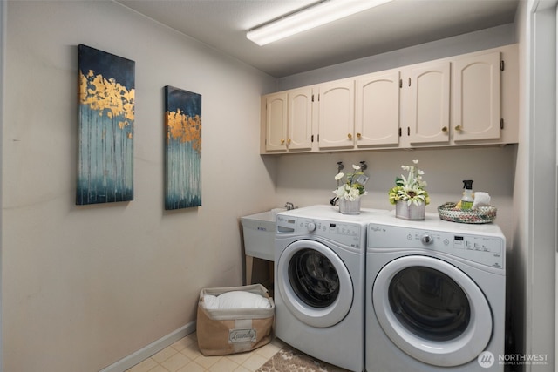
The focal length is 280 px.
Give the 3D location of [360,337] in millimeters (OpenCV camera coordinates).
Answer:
(505, 941, 1739)

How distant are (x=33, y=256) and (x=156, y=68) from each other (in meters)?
1.37

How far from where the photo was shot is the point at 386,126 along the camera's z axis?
2176 mm

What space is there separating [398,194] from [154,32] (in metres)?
2.03

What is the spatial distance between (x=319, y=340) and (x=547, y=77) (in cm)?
189

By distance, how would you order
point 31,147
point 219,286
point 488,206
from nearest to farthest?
point 31,147 → point 488,206 → point 219,286

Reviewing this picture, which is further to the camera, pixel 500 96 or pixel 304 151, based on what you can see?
pixel 304 151

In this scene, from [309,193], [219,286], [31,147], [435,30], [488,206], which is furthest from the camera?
[309,193]

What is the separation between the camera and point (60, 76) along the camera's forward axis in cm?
152

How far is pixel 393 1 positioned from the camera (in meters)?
1.74

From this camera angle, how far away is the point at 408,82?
2.08m

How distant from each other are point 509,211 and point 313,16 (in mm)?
1933

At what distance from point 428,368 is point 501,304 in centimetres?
53

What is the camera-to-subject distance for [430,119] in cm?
201

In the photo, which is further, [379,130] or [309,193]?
[309,193]

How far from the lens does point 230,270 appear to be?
8.54 ft

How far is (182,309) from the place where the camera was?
2172mm

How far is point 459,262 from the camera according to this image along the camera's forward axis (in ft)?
4.75

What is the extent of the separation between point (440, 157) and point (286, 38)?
1.56m

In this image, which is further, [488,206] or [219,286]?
[219,286]

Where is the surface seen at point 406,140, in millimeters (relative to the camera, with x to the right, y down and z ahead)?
(960, -341, 2109)

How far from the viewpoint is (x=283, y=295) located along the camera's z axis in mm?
2027

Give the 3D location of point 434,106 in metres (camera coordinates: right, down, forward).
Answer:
(1.10, -0.56, 1.99)
